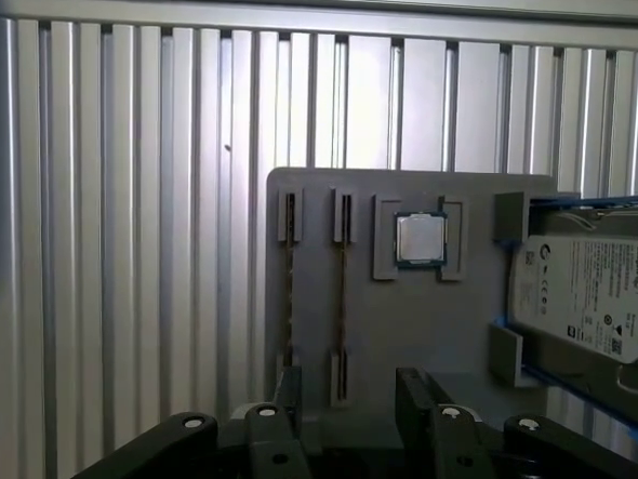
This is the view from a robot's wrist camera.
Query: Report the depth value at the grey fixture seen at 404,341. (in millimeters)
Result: ~300 mm.
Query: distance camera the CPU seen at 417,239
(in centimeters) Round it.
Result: ~29 cm.
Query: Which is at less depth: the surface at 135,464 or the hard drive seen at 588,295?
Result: The surface at 135,464.
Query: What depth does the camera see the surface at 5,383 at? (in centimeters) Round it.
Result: ~29 cm.
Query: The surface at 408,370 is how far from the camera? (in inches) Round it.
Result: ~6 in.
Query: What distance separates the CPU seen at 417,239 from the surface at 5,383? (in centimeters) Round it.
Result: ~30 cm.
